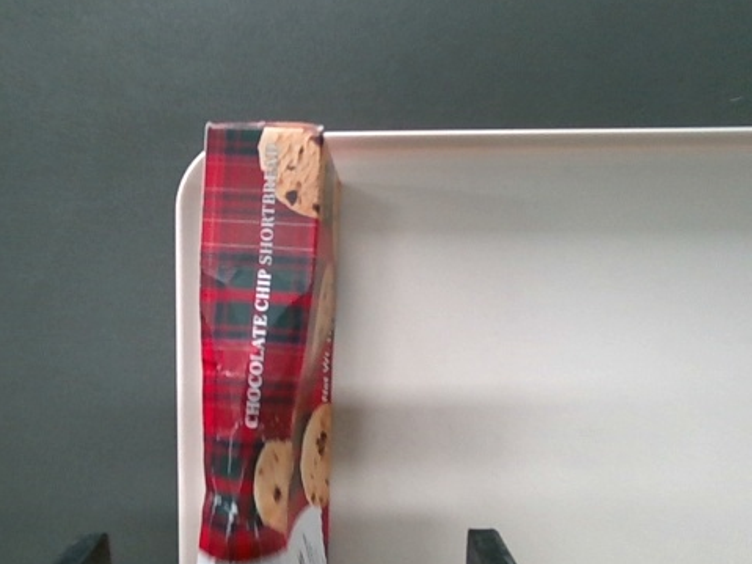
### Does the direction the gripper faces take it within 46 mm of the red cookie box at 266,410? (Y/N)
Y

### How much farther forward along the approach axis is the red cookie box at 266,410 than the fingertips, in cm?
About 3.9 cm, forward only.

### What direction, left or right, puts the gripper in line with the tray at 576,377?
Right.

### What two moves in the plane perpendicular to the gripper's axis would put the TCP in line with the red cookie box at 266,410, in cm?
Go 0.8 cm left and 2.3 cm up.

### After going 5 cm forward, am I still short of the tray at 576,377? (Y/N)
Y

